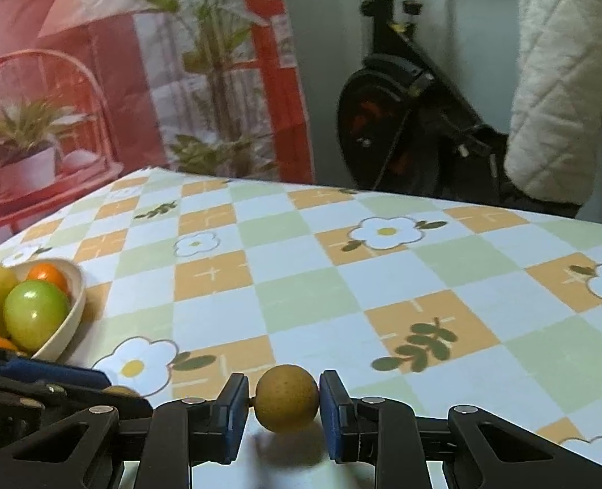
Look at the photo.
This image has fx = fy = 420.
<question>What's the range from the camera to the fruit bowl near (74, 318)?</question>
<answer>approx. 0.228 m</answer>
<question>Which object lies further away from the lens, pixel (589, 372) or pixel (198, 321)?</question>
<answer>pixel (198, 321)</answer>
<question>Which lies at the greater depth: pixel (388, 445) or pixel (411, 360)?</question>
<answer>pixel (411, 360)</answer>
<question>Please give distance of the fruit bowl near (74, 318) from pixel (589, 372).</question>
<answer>approx. 0.285 m</answer>
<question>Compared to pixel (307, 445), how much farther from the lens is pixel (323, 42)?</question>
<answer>approx. 1.245 m</answer>
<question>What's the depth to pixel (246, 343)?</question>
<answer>approx. 0.226 m</answer>
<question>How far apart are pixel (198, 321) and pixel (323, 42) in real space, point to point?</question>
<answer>approx. 1.398 m</answer>
